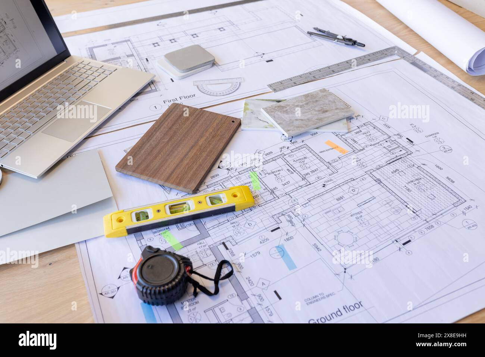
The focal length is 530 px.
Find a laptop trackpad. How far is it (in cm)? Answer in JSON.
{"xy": [77, 120], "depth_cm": 82.9}
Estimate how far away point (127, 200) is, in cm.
73.0
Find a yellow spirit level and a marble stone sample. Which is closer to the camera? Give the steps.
Yellow spirit level: pixel (177, 210), depth ~ 70.1 cm
Marble stone sample: pixel (266, 124), depth ~ 84.1 cm
Depths: 70.1 < 84.1
Answer: yellow spirit level
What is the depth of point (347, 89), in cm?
91.6
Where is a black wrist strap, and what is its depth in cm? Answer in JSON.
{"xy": [214, 279], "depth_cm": 64.3}
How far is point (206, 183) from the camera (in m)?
0.751
